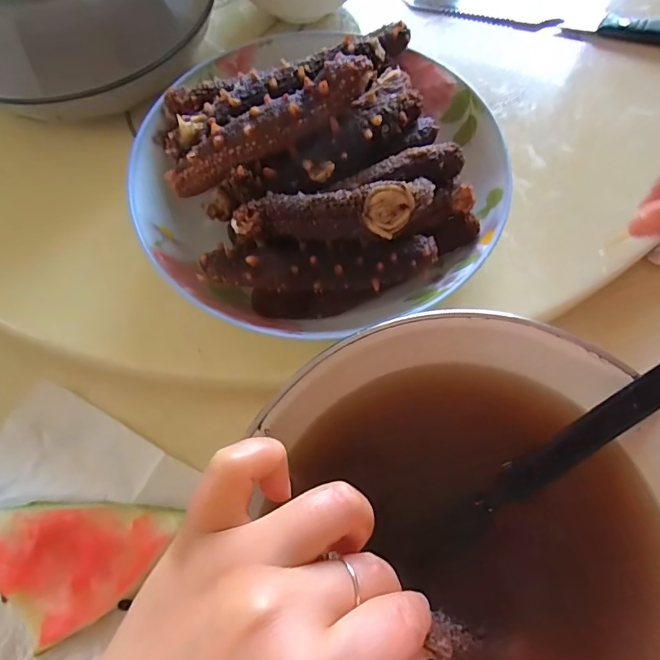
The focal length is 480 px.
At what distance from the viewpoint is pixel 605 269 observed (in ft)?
0.882

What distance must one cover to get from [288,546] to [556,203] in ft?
0.815

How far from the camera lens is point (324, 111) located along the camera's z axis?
22.2 cm

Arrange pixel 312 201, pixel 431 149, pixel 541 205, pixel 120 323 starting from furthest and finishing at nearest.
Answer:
pixel 541 205 > pixel 120 323 > pixel 431 149 > pixel 312 201

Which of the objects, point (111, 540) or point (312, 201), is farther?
point (111, 540)

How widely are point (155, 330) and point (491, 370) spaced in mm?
172

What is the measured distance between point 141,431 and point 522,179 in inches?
10.62

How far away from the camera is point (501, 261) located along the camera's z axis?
27.2 centimetres

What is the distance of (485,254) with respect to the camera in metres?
0.227

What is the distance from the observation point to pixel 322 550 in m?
0.150

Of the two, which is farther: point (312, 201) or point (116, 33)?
point (116, 33)

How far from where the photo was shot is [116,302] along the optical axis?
10.61 inches

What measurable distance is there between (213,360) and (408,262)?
0.380ft

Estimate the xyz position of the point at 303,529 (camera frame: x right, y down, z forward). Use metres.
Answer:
(-0.008, 0.062, 0.149)

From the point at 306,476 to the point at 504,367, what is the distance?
4.15 inches

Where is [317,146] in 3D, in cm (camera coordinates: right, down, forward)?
(-0.6, -8.6, 22.4)

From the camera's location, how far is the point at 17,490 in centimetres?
26.1

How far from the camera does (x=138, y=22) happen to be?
255mm

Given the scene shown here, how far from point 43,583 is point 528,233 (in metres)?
0.313

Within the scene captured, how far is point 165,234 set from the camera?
250 millimetres

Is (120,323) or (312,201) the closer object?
(312,201)

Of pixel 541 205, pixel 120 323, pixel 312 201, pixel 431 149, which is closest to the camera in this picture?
pixel 312 201

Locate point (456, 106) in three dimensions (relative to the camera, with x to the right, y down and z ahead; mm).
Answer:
(73, -129, 277)
